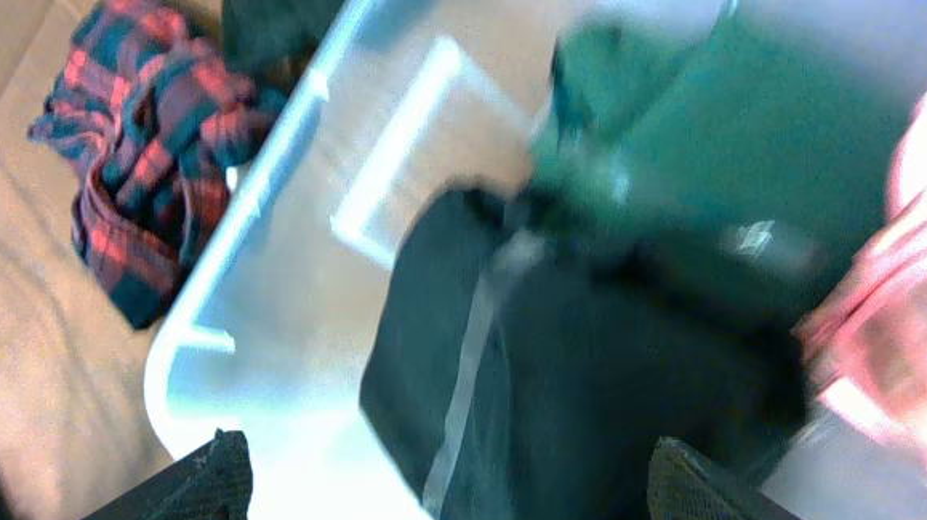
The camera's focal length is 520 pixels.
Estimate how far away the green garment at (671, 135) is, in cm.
20.2
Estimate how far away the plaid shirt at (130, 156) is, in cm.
38.5
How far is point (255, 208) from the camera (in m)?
0.192
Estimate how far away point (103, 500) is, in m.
0.394
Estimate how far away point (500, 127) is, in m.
0.247
